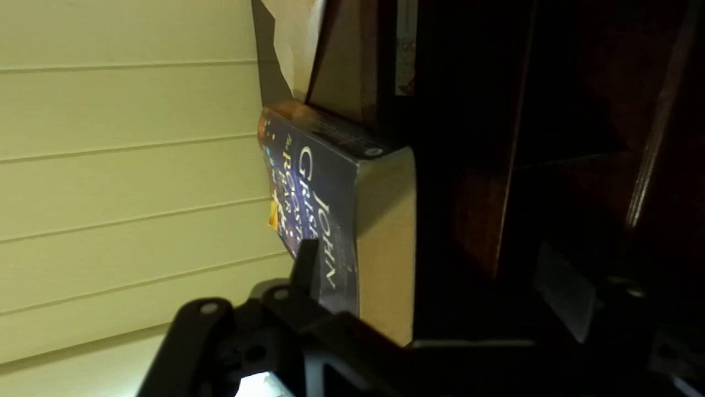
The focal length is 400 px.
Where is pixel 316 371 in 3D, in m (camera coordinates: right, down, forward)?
(-0.009, 0.041, 0.096)

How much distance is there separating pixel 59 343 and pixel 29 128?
24.9cm

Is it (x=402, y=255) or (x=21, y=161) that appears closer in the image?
(x=402, y=255)

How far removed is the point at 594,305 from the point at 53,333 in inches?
21.50

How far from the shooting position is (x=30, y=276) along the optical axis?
428 millimetres

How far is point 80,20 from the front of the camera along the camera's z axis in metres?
0.369

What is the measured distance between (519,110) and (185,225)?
38.2cm

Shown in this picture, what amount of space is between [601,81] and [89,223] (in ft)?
1.702

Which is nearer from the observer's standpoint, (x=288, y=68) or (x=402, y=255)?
(x=402, y=255)

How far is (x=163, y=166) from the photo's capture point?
0.443 m

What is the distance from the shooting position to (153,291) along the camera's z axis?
488 mm

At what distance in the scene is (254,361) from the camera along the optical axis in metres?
0.115

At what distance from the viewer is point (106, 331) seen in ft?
1.581

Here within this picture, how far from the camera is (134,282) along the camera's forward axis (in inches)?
18.68

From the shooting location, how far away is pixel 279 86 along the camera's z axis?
0.389m

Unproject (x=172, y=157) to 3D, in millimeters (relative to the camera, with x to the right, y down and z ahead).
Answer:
(-200, -47, 444)

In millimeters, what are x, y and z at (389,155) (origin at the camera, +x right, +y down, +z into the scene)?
(15, -19, 171)

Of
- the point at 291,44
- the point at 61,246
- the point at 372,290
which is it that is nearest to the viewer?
the point at 372,290

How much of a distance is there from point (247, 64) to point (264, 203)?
166 millimetres

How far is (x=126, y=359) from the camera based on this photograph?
0.494 m

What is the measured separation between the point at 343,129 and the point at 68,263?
39.4 cm

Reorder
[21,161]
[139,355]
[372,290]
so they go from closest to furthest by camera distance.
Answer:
1. [372,290]
2. [21,161]
3. [139,355]

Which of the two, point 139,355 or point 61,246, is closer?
point 61,246
